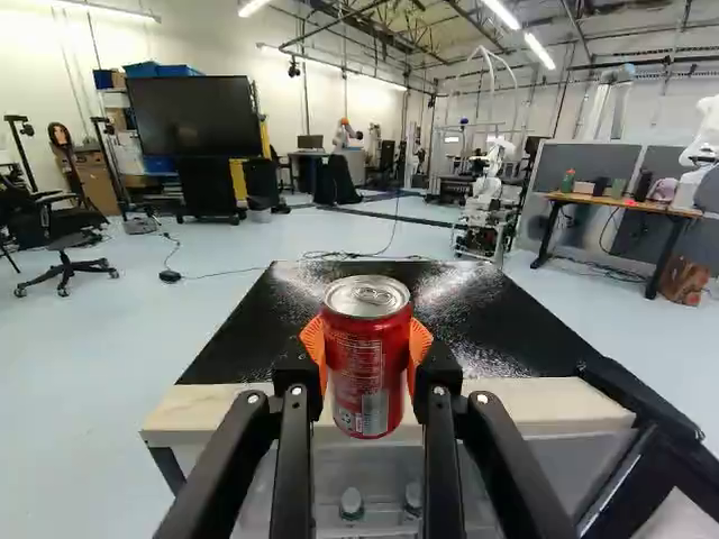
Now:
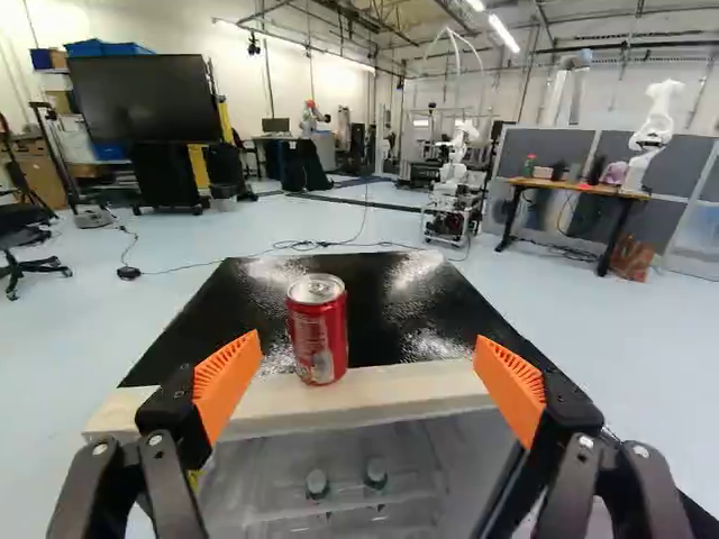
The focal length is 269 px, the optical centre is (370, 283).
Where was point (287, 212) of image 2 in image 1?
[318, 224]
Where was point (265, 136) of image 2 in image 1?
[300, 152]
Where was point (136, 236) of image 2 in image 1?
[178, 242]
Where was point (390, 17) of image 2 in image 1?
[423, 38]
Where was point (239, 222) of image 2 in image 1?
[273, 233]
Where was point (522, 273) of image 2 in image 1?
[561, 292]
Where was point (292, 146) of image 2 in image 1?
[325, 161]
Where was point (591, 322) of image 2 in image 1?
[641, 349]
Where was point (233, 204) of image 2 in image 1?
[267, 216]
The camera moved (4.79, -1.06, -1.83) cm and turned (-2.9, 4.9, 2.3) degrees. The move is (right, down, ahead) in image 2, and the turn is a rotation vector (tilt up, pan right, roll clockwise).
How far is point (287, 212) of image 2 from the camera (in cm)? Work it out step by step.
Match in image 1: (318, 224)
Lens distortion: small
Without the rotation = (318, 224) rotated by (2.9, -4.9, -2.3) degrees = (290, 211)
Disparity in x = 290 - 287 = 3 px, too small to triangulate
Depth by eye ≈ 402.3 cm
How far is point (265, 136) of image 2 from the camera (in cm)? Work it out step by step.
Match in image 1: (300, 152)
Lens distortion: small
Without the rotation = (300, 152) rotated by (2.9, -4.9, -2.3) degrees = (267, 134)
Disparity in x = 267 - 265 = 2 px, too small to triangulate
Depth by eye ≈ 609.2 cm
